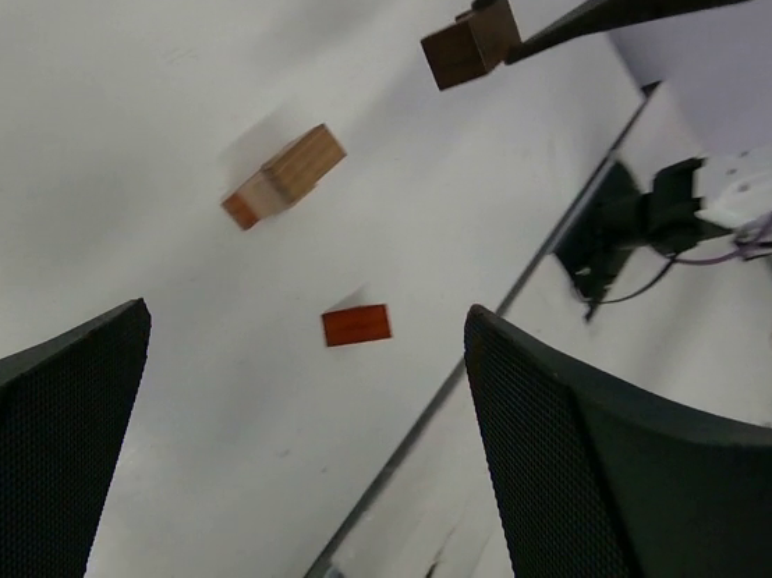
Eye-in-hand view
1. Tell me the sideways distance I'd have to cover to line up with the dark brown cuboid seen at <463, 50>. Give it in cm.
right: 7.4 centimetres
2. How far in front of the end effector tip, along its axis, is the dark brown cuboid seen at <463, 50> (cm)?
17.4 centimetres
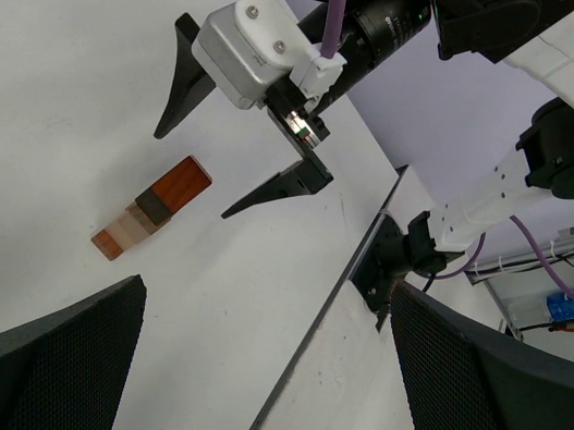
3. Tell me the sideways distance I'd have to cover to line up with the tower seen at <150, 206>. Give it in cm.
left: 10.8 centimetres
4. How far in front of the end effector tip, along its axis, is the tower seen at <150, 206> (cm)?
16.6 centimetres
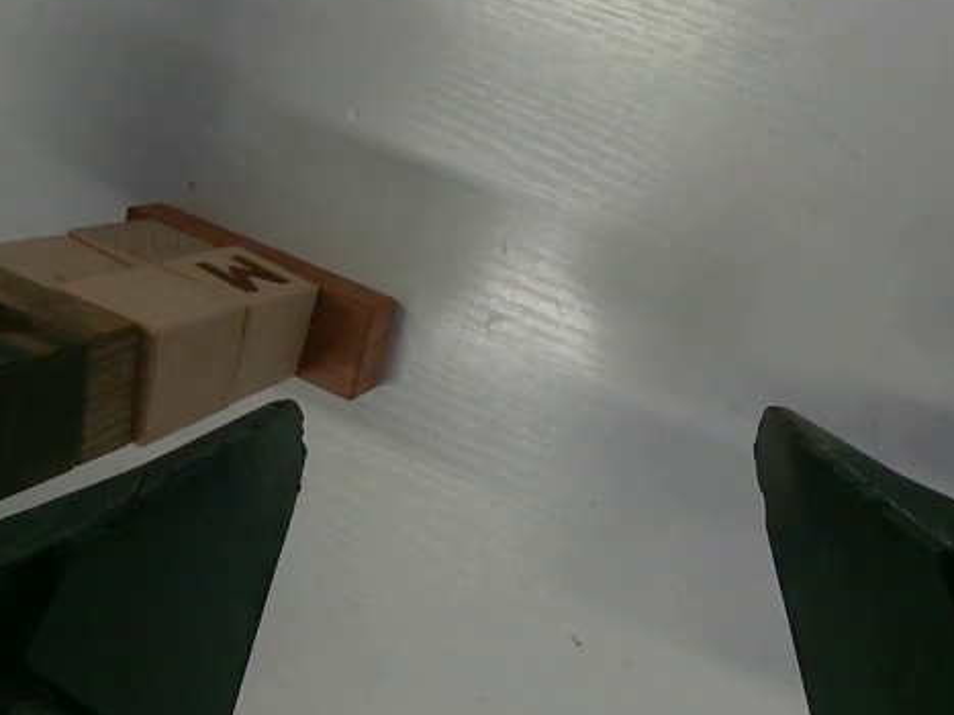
5. Tell me the sideways distance I'd have to cover to line up with the tower seen at <193, 329>. Give it in cm.
left: 7.7 centimetres
6. How far in front of the end effector tip, along its axis, is the tower seen at <193, 329> (cm)?
3.3 centimetres
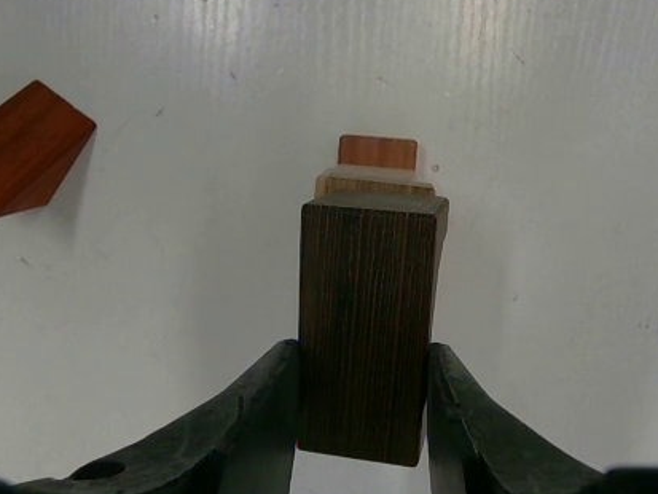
7. Tell me the sideways distance I'd have to cover to line up with the reddish block. Give it in cm.
right: 0.1 centimetres
8. How far in front of the end effector tip, along its axis, is the loose reddish wedge (cm)?
10.2 centimetres
